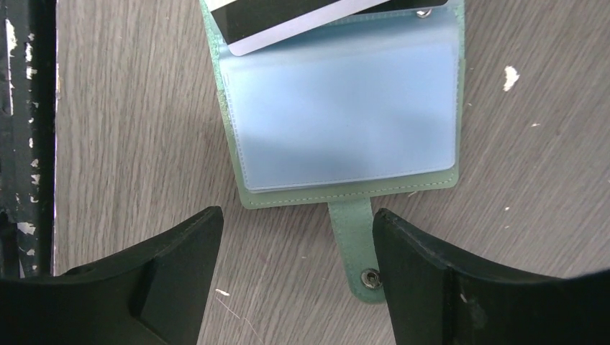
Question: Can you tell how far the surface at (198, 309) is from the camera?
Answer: Around 11.8 cm.

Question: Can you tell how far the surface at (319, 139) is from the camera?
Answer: Around 13.2 cm.

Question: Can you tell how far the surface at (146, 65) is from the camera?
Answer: Around 13.3 cm.

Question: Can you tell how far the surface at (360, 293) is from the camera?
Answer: Around 13.5 cm.

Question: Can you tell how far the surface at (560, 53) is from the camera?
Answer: Around 13.2 cm.

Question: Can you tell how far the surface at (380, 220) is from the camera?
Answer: Around 13.4 cm.

